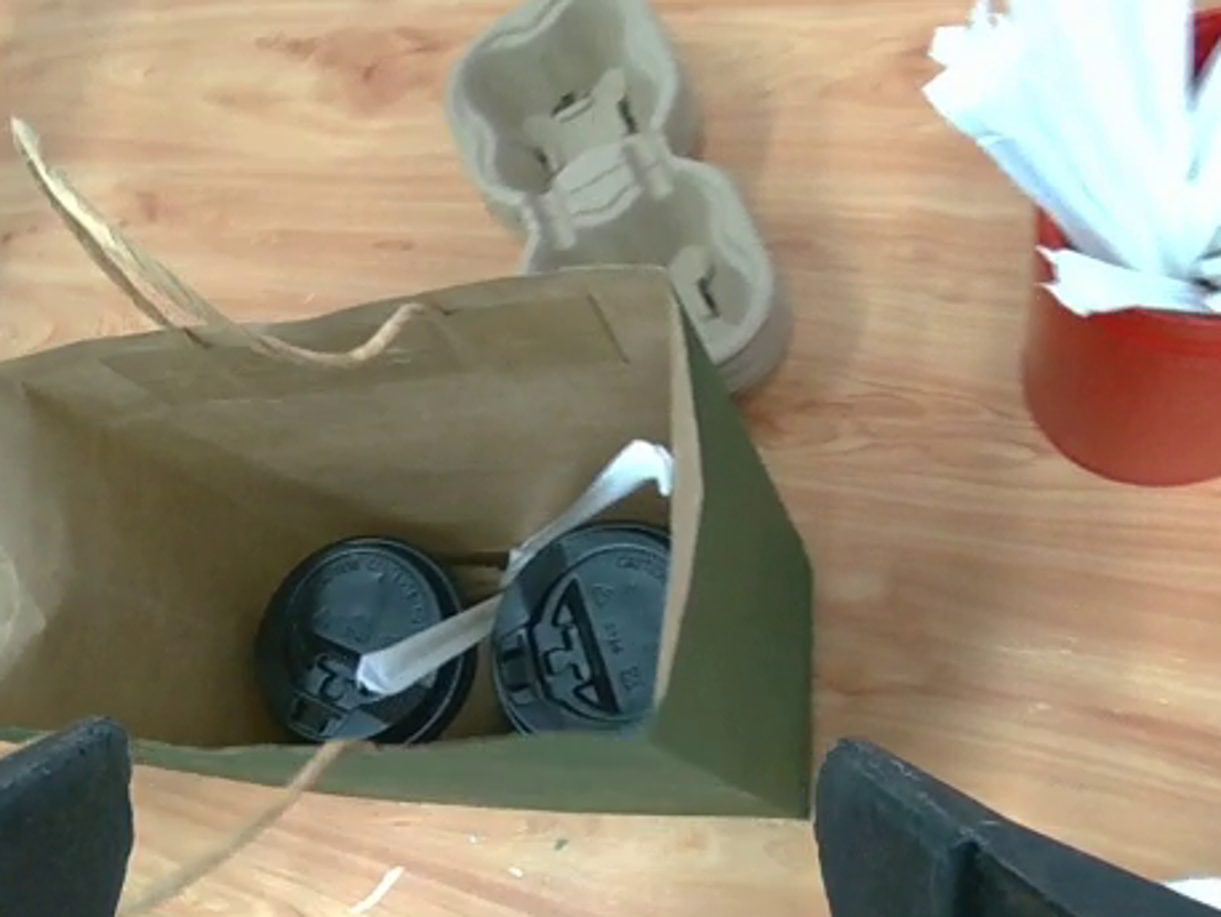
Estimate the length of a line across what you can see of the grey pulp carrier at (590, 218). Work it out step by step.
True size ≈ 8.6 cm
Endpoints: (523, 251), (705, 163)
Apparent size = √((705 − 523)² + (251 − 163)²) = 202 px
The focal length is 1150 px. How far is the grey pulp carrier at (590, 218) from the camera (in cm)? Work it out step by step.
Distance = focal length × true size ÷ apparent size = 1150 × 8.6 ÷ 202 = 49.0 cm
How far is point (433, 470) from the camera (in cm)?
40.8
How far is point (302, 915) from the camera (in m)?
0.561
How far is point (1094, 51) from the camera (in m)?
0.323
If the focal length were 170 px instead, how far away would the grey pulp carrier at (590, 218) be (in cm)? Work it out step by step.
Distance = focal length × true size ÷ apparent size = 170 × 8.6 ÷ 202 = 7.2 cm
